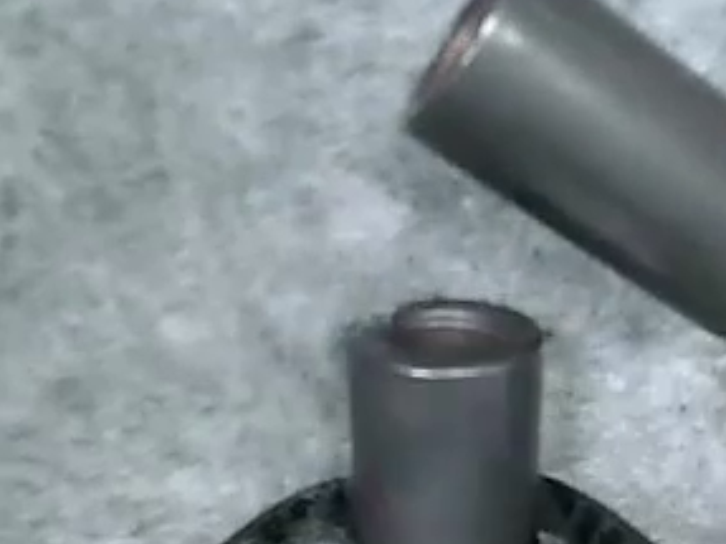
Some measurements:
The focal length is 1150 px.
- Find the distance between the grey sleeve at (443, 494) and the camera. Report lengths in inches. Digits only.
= 4.4
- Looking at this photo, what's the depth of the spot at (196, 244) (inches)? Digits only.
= 4.8
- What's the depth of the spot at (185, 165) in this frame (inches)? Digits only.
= 4.7
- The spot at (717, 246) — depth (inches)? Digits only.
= 4.4
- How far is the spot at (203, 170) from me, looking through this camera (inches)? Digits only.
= 4.7
